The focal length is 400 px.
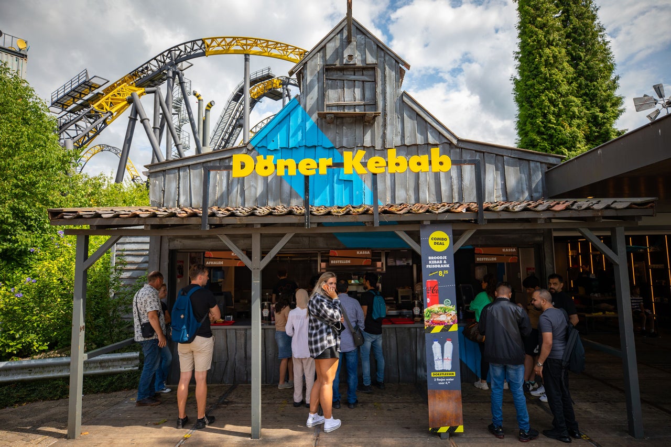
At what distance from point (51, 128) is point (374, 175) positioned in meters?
13.7

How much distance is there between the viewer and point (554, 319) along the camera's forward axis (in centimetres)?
477

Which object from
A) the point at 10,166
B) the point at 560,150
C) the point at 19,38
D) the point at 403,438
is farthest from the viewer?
the point at 19,38

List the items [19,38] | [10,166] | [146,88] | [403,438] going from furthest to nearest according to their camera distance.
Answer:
[19,38] → [146,88] → [10,166] → [403,438]

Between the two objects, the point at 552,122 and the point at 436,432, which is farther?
the point at 552,122

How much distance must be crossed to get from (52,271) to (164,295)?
15.6 feet

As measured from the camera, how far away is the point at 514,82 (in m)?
19.9

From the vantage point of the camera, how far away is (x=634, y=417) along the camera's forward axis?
4.86 m

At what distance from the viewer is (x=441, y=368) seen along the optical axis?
509 centimetres

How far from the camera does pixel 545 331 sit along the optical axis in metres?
4.69

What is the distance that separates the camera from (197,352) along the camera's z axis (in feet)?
16.9

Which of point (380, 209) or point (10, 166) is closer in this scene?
point (380, 209)

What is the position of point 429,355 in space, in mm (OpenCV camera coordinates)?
(1206, 1696, 5125)

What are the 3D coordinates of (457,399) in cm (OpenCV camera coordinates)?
(155, 223, 503)

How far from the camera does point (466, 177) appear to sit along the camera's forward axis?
8.09 meters

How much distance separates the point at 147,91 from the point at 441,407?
1991 centimetres

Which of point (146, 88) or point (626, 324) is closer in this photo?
point (626, 324)

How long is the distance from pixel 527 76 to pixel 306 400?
1872 cm

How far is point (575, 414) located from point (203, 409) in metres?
5.21

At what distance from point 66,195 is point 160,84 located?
40.8 ft

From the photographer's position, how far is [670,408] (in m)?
5.77

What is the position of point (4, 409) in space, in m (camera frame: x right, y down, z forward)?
(-5.31, 2.99, 6.38)

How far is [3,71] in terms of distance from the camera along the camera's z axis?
13.2 metres
